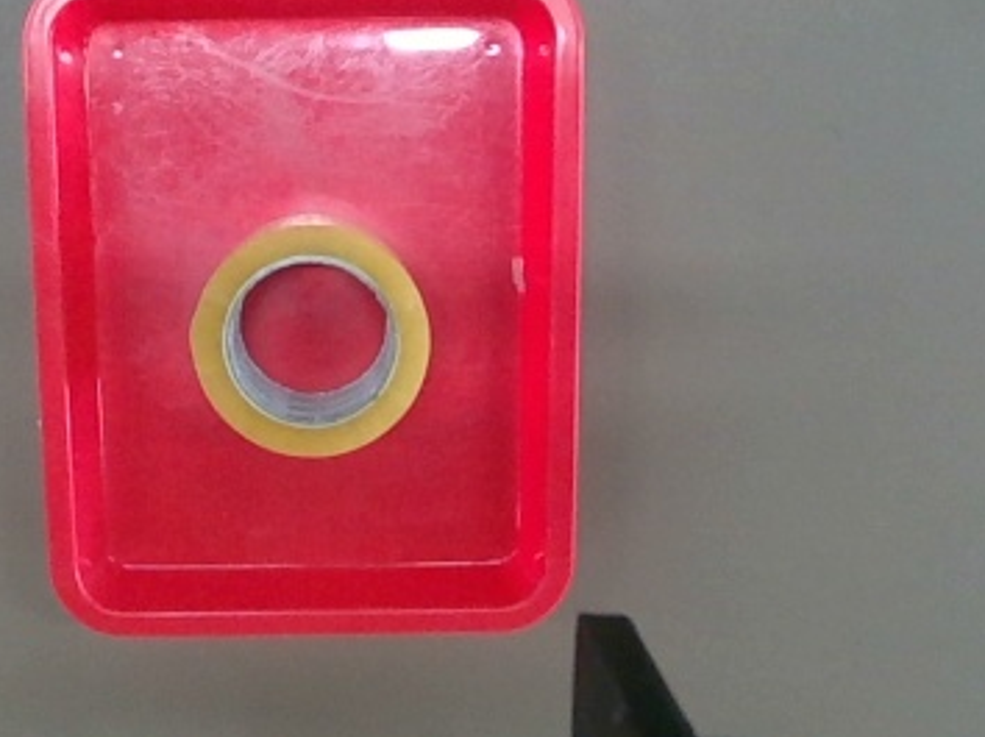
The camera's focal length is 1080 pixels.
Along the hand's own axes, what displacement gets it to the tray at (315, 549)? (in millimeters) right 1 millimeter, then down 146 millimeters, then forward 392 millimeters
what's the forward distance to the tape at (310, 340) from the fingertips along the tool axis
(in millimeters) 390 millimeters
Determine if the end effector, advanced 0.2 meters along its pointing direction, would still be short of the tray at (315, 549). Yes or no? yes
